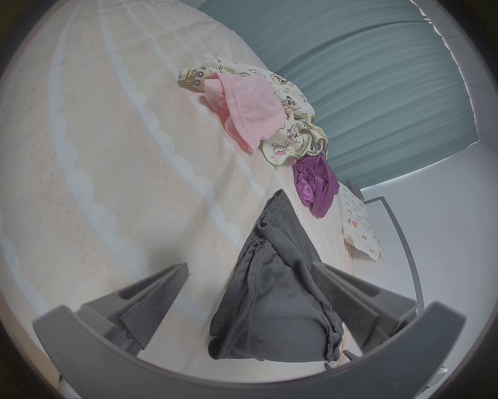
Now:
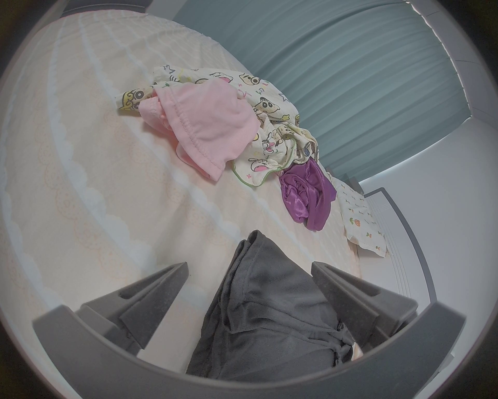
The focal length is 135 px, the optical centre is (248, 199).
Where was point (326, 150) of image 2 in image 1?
[332, 154]
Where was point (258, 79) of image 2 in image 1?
[285, 81]
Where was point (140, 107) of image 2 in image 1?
[205, 84]
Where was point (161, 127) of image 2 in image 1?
[215, 103]
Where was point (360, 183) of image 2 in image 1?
[361, 190]
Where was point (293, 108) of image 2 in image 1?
[311, 108]
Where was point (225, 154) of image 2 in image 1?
[261, 134]
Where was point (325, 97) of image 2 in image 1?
[337, 103]
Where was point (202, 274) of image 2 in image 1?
[240, 217]
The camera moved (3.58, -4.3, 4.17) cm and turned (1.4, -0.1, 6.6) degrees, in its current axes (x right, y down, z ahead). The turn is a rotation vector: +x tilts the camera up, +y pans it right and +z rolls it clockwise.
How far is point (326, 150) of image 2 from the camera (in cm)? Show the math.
Same point in image 1: (332, 154)
Lens distortion: too large to triangulate
Depth by eye: about 130.7 cm
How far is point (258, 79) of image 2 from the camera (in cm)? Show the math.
Same point in image 1: (285, 81)
Lens distortion: too large to triangulate
Depth by eye: about 21.5 cm
